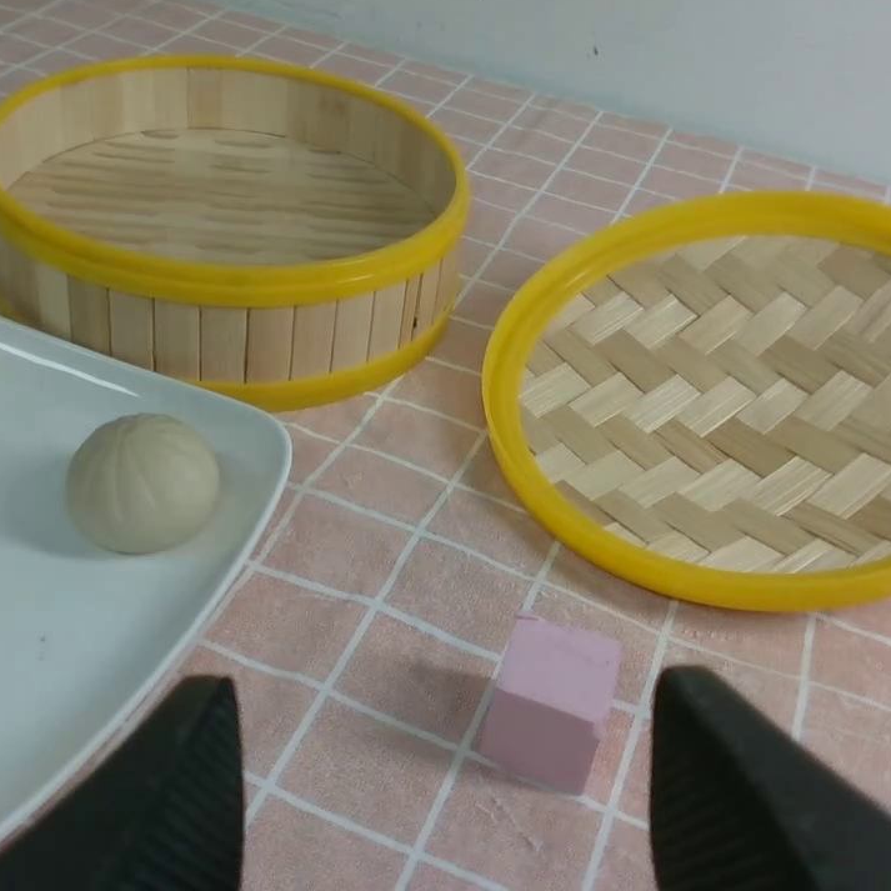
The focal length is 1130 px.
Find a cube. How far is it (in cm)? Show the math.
Pixel: (550, 707)
Endpoints: (528, 778), (573, 628)
Apparent span = √((573 - 528)² + (778 - 628)²) = 157 px
Actual span ≈ 4.7 cm
Distance from the camera = focal length × actual span / apparent span = 1130 × 4.7 / 157 = 33.8 cm
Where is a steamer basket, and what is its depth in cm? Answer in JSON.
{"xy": [221, 195], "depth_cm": 56.9}
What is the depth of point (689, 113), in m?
0.765
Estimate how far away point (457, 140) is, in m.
0.711
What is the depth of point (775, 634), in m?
0.412
